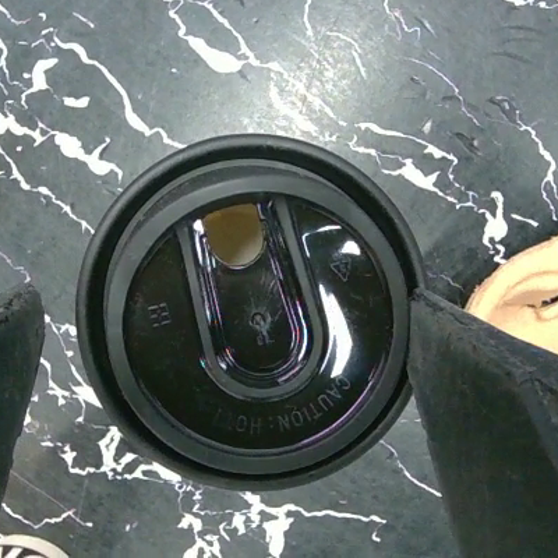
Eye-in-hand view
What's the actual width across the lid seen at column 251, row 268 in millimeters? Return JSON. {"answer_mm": 77}
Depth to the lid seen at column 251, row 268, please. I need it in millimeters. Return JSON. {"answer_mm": 141}
